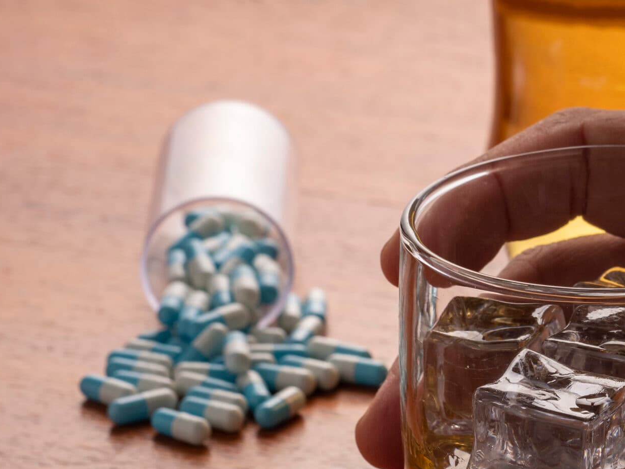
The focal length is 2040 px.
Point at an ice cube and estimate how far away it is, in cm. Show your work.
Position in the image: (550, 434)
Endpoints: (473, 435), (624, 432)
Apparent size = sqrt((624 - 473)^2 + (435 - 432)^2) = 151 px
True size: about 2.8 cm
Depth = focal length * true size / apparent size = 2040 * 2.8 / 151 = 37.8 cm
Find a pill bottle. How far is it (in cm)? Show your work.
Position in the image: (227, 186)
Endpoints: (154, 308), (250, 103)
Apparent size = sqrt((250 - 154)^2 + (308 - 103)^2) = 226 px
True size: about 7.1 cm
Depth = focal length * true size / apparent size = 2040 * 7.1 / 226 = 64.1 cm
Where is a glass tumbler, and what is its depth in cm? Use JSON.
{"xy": [601, 406], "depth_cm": 38.2}
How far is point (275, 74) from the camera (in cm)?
79.1
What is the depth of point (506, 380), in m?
0.388
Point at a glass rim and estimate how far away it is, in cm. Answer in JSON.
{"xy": [607, 292], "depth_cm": 36.4}
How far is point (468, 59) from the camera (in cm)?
81.4
